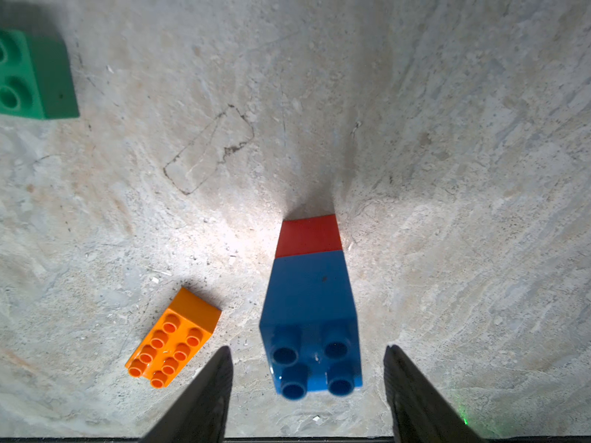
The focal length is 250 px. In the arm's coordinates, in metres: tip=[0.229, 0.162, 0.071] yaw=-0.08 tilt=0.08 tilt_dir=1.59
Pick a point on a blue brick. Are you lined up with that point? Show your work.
Blue brick: pixel (309, 316)
Spot straight below the gripper: (306, 360)
Gap right in the picture ≈ 0.001 m
Gap up in the picture ≈ 0.026 m
Picture right, in the arm's axes = (cos(yaw), sin(yaw)) = (cos(-0.08), sin(-0.08)) = (0.997, -0.080)
Picture up, in the arm's axes = (-sin(yaw), cos(yaw)) = (0.080, 0.997)
Move = gap right × picture right + gap up × picture up = 0.001 × (0.997, -0.080) + 0.026 × (0.080, 0.997) = (0.003, 0.026) m
New position = tip + move = (0.229, 0.162) + (0.003, 0.026) = (0.232, 0.188) m
Length of the move = √(0.003² + 0.026²) = 0.026 m
Lined up (within 0.02 m)? 0.026 ≥ 0.02, so no
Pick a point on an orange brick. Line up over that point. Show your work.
Orange brick: pixel (183, 329)
Spot straight below the gripper: (306, 360)
Gap right in the picture ≈ -0.078 m
Gap up in the picture ≈ -0.037 m (measured in the arm's xy plane; from this camera angle, the point appears above the landing spot)
Picture right, in the arm's axes = (cos(yaw), sin(yaw)) = (cos(-0.08), sin(-0.08)) = (0.997, -0.080)
Picture up, in the arm's axes = (-sin(yaw), cos(yaw)) = (0.080, 0.997)
Move = gap right × picture right + gap up × picture up = -0.078 × (0.997, -0.080) + (-0.037) × (0.080, 0.997) = (-0.081, -0.031) m
New position = tip + move = (0.229, 0.162) + (-0.081, -0.031) = (0.148, 0.131) m
Length of the move = √((-0.081)² + (-0.031)²) = 0.087 m
Lined up already (within 0.02 m)? 0.087 ≥ 0.02, so no
